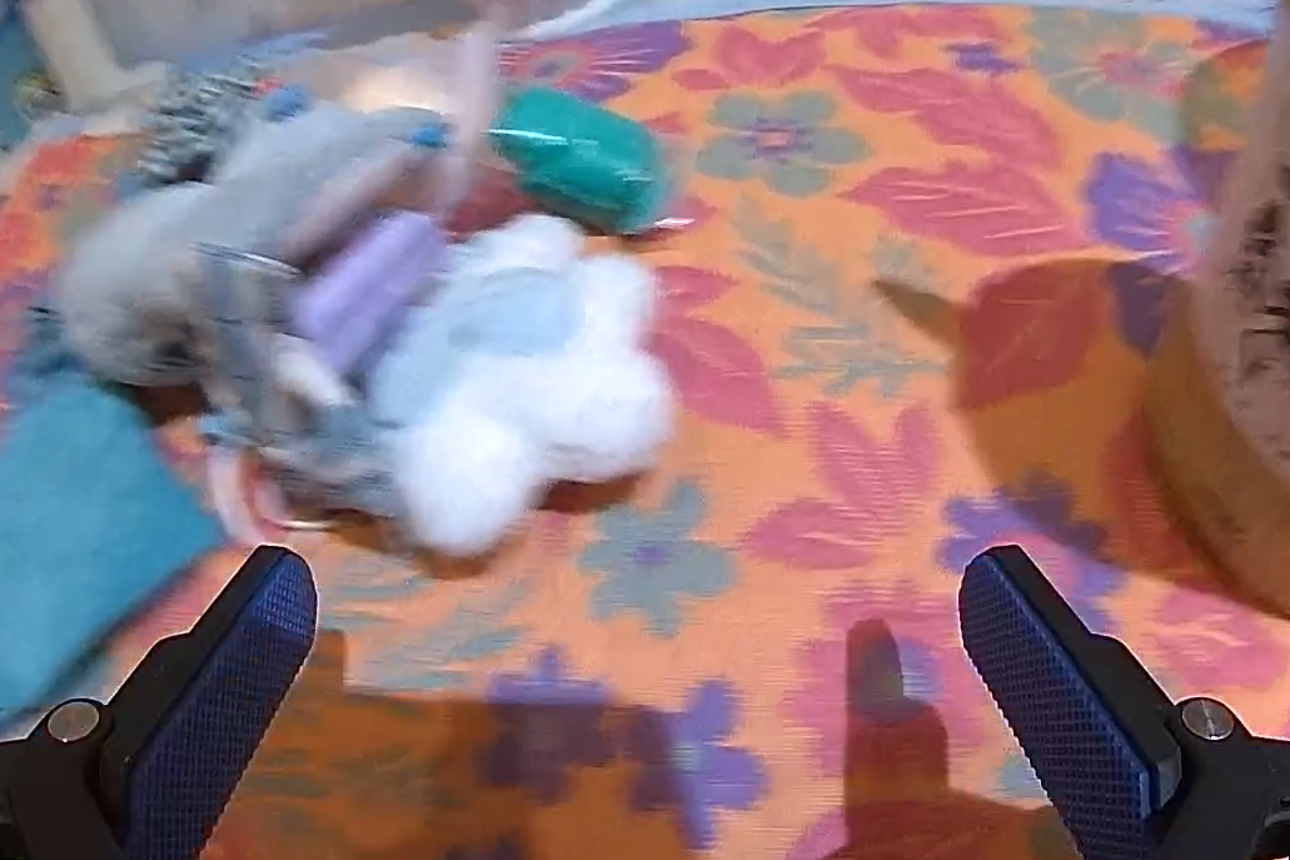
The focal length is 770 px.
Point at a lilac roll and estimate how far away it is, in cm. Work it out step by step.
Pixel: (365, 287)
Opposite edges: (338, 254), (405, 313)
Size in the image = sqrt((405 - 338)^2 + (313 - 254)^2) = 89 px
Real size ≈ 1.9 cm
Depth = focal length * real size / size in the image = 770 * 1.9 / 89 = 16.4 cm
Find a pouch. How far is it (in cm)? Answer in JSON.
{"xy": [39, 557], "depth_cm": 16.0}
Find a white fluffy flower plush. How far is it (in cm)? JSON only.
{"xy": [536, 382], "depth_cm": 15.0}
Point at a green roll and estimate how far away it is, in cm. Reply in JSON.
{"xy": [579, 158], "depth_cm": 21.5}
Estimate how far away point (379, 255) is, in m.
0.157
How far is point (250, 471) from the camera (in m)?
0.192
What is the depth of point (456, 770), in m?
0.130
